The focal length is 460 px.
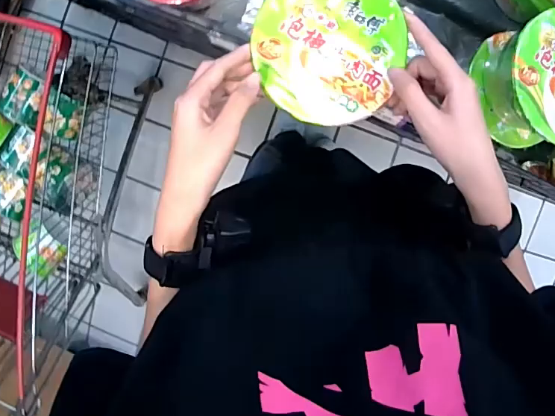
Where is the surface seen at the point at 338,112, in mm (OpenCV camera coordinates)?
(53, -82, 389)

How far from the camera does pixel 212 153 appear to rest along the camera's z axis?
1.121 ft

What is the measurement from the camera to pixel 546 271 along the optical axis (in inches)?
62.54

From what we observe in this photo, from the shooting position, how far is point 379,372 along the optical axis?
0.266 metres

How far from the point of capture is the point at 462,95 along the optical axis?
12.85 inches

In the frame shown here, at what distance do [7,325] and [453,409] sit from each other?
3.034 feet

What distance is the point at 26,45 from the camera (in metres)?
0.958

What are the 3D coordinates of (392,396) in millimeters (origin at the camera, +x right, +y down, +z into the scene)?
(64, 112, 246)

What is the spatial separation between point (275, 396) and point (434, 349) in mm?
97

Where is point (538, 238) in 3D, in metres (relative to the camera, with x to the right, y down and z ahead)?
(0.983, 0.146, 1.549)

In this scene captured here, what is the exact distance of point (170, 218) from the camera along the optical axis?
1.152 feet

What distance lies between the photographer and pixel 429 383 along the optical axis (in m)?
0.241

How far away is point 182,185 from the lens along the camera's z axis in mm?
346

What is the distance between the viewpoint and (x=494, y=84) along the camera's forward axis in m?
0.458
